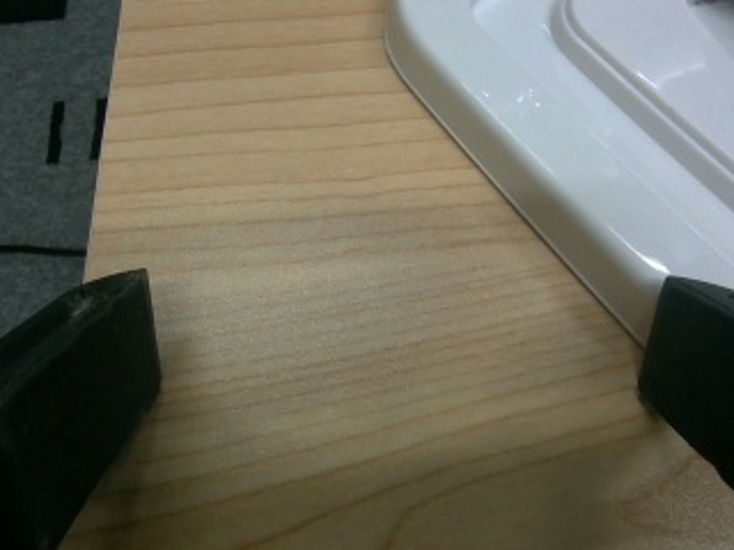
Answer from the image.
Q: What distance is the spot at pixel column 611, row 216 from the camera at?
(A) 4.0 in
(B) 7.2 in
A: A
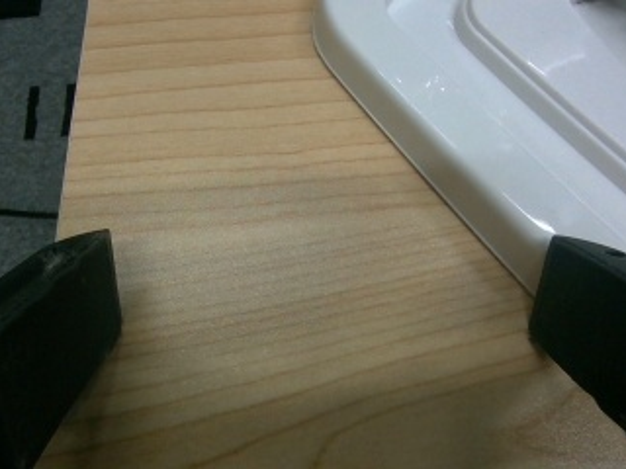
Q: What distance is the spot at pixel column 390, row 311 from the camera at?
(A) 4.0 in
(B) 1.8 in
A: A
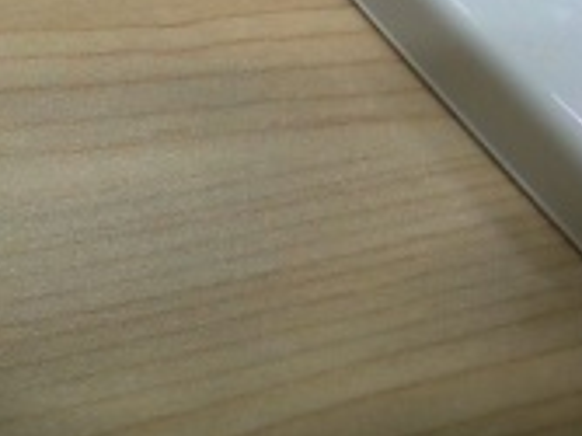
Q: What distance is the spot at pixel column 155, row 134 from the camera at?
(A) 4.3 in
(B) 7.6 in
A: A
